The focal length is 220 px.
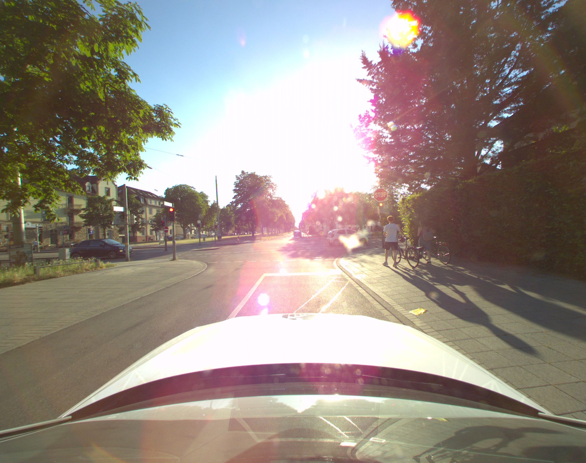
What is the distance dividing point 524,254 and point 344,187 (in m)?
34.3

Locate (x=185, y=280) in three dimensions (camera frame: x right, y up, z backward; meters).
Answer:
(-3.55, -1.57, -6.99)

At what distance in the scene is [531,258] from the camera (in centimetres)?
579

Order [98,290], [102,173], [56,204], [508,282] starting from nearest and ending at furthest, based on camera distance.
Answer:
[508,282]
[98,290]
[56,204]
[102,173]

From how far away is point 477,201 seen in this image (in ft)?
23.3

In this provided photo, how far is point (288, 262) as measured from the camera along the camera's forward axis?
1073cm

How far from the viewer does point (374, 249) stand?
46.2 ft

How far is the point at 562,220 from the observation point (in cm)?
494

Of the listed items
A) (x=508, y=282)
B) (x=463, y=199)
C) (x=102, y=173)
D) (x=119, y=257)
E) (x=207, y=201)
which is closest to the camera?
(x=508, y=282)

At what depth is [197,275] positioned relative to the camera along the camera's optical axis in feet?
25.7

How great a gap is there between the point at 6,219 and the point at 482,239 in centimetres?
5996

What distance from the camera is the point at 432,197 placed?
939 cm

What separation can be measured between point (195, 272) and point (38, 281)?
450 cm

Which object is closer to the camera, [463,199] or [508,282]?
[508,282]

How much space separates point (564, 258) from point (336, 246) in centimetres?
1334

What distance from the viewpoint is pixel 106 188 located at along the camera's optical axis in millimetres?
54042

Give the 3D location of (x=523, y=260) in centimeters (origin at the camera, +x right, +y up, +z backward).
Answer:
(628, -83, -607)

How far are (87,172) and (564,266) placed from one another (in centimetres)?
1744

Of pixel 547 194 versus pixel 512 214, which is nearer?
pixel 547 194

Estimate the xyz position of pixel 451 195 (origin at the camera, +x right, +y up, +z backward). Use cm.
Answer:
(578, 127, -822)

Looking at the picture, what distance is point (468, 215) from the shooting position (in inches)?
298

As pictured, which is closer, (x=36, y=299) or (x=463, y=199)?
(x=36, y=299)

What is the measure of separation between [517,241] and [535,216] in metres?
1.26
